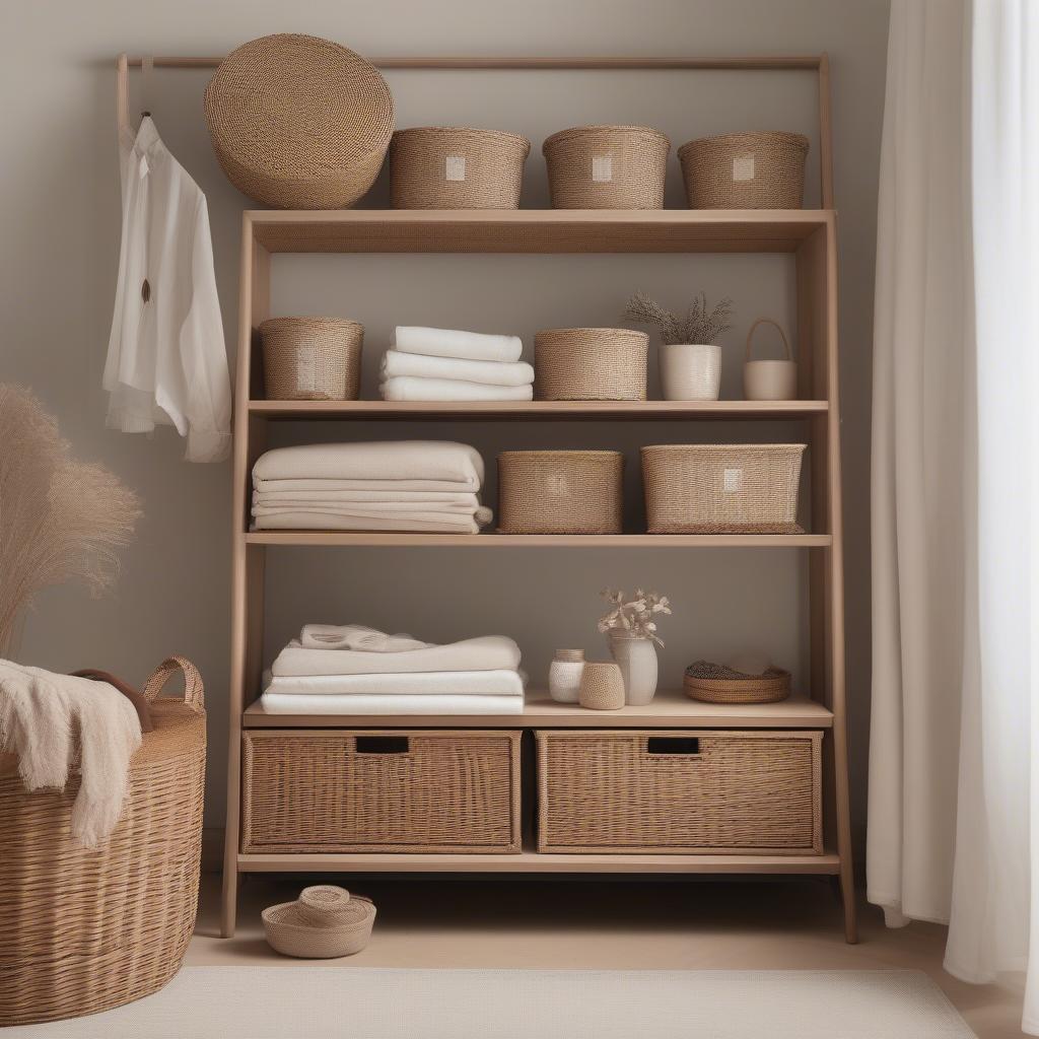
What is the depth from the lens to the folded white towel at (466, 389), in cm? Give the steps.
Opposite edges: (380, 389), (532, 389)
Physical span across the line of sight ≈ 34.8 cm
Span in the image = 532 - 380 = 152 px
Focal length ≈ 1170 px
Distance from the camera = focal length × physical span / span in the image = 1170 × 34.8 / 152 = 267.9 cm
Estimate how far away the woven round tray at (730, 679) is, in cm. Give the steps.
Opposite edges: (683, 681), (791, 687)
Physical span across the line of sight ≈ 25.3 cm
Span in the image = √((791 - 683)² + (687 - 681)²) = 108 px
Distance from the camera = focal length × physical span / span in the image = 1170 × 25.3 / 108 = 274.1 cm
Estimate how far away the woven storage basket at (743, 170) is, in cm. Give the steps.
Opposite edges: (680, 167), (806, 167)
Physical span across the line of sight ≈ 29.5 cm
Span in the image = 806 - 680 = 126 px
Distance from the camera = focal length × physical span / span in the image = 1170 × 29.5 / 126 = 273.9 cm
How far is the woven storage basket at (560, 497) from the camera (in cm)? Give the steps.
Opposite edges: (498, 492), (622, 492)
Physical span across the line of sight ≈ 28.4 cm
Span in the image = 622 - 498 = 124 px
Distance from the camera = focal length × physical span / span in the image = 1170 × 28.4 / 124 = 268.0 cm
